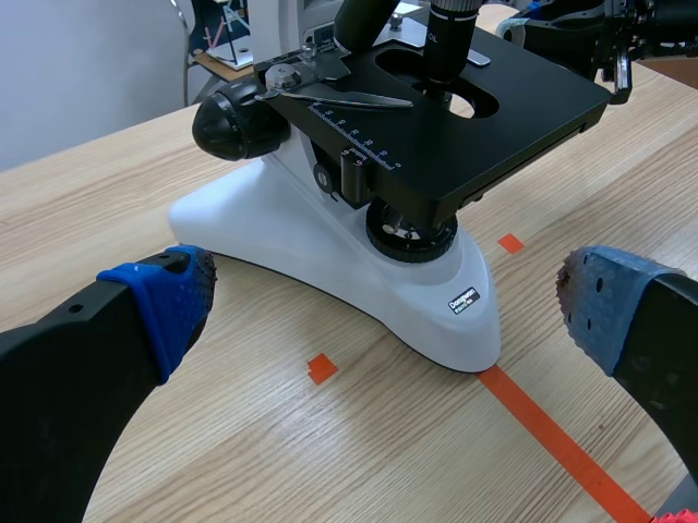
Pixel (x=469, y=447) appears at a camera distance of 294 mm.
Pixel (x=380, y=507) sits 271 mm from the camera.
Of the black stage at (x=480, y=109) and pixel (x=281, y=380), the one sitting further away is pixel (x=281, y=380).
